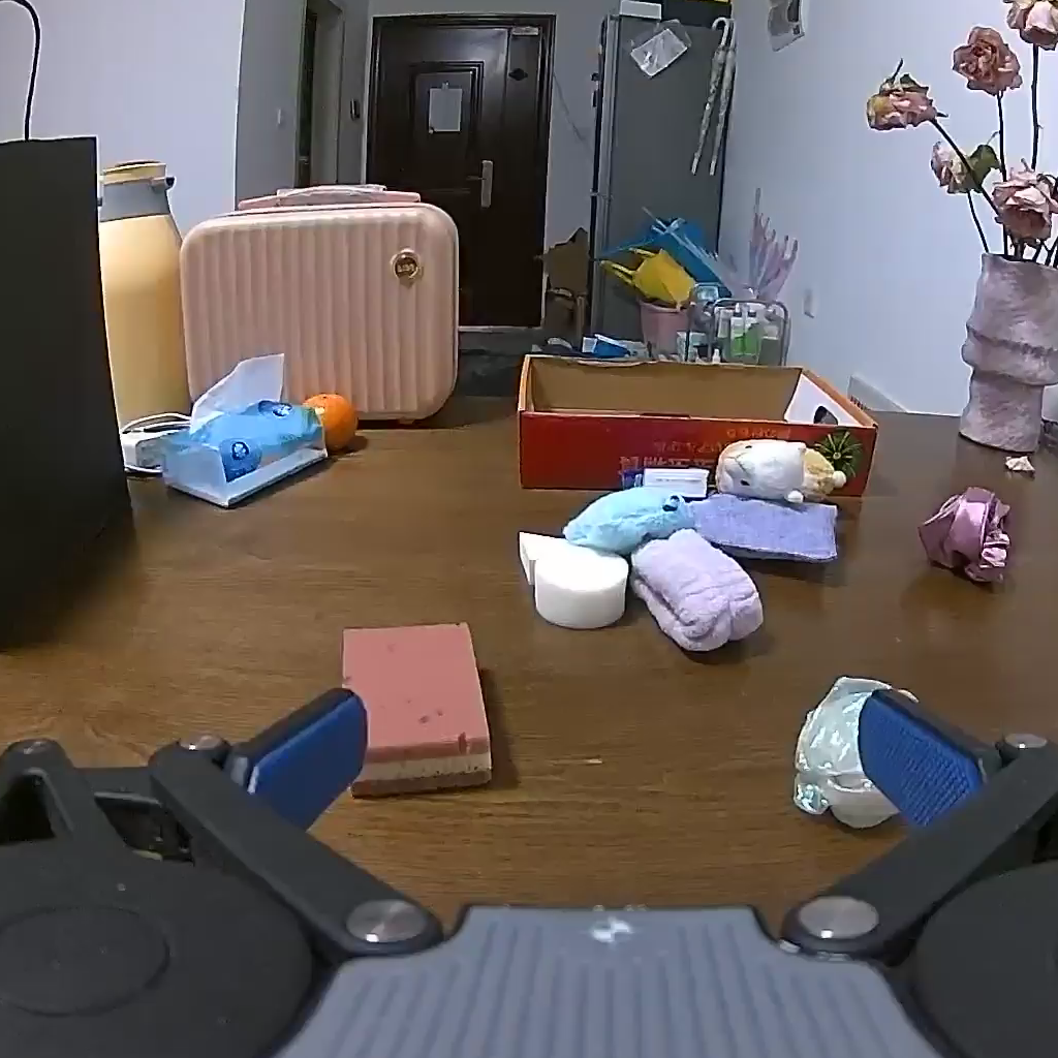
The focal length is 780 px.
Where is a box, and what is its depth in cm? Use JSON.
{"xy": [593, 425], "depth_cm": 66.1}
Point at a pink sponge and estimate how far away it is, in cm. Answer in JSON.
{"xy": [414, 681], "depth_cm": 36.9}
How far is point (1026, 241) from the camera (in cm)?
76.2
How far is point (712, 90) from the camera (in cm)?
299.7
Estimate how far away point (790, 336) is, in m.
2.36
